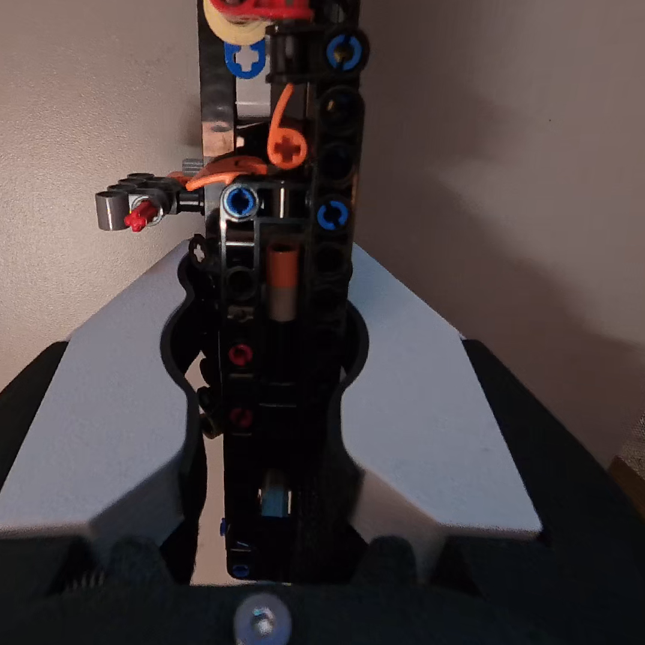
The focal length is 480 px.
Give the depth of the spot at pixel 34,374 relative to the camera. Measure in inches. ~3.2in.
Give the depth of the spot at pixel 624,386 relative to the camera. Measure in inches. ~10.2in.
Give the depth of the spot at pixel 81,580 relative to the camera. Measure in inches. ~2.5in.
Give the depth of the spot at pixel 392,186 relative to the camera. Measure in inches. ~7.4in.
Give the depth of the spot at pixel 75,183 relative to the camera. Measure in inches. ~6.3in.
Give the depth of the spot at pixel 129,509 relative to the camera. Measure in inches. ~2.5in.
